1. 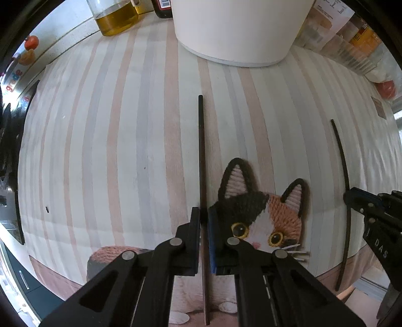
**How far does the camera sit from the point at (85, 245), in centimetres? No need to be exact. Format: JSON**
{"value_cm": 12}

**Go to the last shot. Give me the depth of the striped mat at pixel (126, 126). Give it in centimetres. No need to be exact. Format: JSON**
{"value_cm": 14}

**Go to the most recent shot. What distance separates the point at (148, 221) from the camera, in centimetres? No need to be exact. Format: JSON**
{"value_cm": 13}

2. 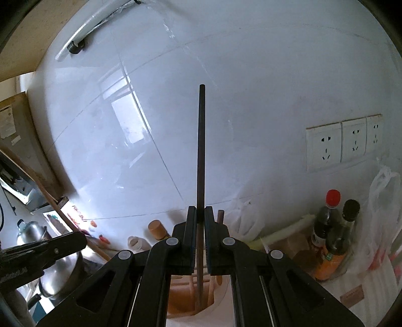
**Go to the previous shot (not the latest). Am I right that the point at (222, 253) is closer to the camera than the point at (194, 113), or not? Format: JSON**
{"value": true}

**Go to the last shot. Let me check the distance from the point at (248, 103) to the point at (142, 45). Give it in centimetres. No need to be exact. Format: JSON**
{"value_cm": 20}

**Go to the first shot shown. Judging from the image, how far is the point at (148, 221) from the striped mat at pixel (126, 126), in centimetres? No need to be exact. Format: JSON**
{"value_cm": 9}

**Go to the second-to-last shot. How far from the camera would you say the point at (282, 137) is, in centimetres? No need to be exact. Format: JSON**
{"value_cm": 13}

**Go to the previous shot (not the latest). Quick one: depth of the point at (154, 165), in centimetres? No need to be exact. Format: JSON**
{"value_cm": 13}

